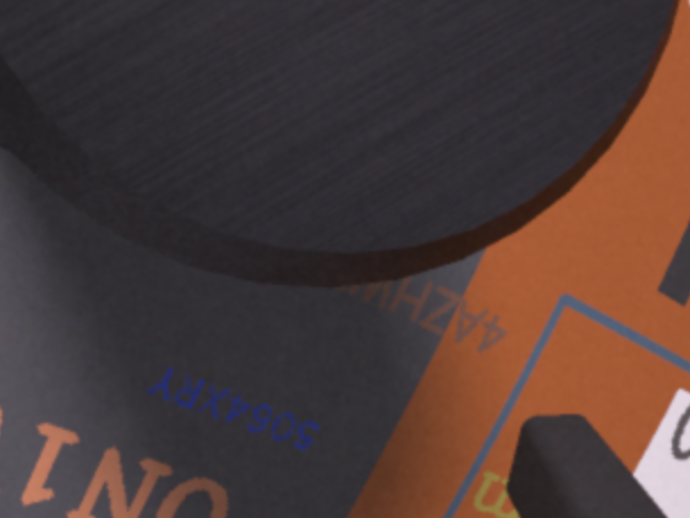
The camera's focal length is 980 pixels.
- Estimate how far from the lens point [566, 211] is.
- Approximately 22.1 cm.
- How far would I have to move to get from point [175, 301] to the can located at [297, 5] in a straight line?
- Approximately 12.4 cm.
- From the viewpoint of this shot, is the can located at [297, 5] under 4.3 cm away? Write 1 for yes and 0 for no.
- 0
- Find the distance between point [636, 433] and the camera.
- Approximately 24.6 cm.
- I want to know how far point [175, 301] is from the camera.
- Approximately 19.2 cm.
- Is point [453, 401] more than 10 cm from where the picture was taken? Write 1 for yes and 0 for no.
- 1
